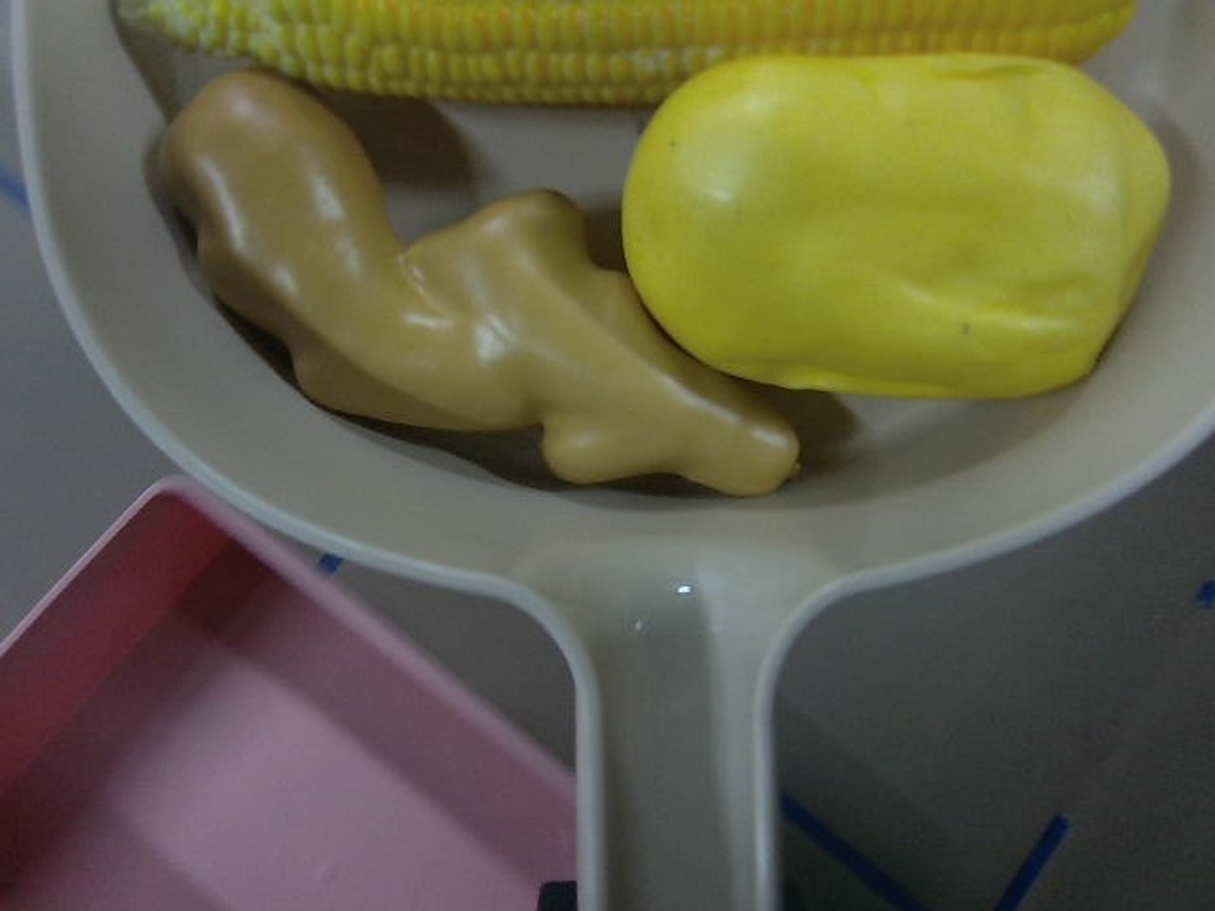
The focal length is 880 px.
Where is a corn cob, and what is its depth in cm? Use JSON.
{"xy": [551, 52], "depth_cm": 15.8}
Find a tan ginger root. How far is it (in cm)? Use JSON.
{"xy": [483, 327], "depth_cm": 16.3}
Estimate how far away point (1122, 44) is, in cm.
16.2
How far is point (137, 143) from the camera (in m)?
0.168
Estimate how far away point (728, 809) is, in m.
0.133
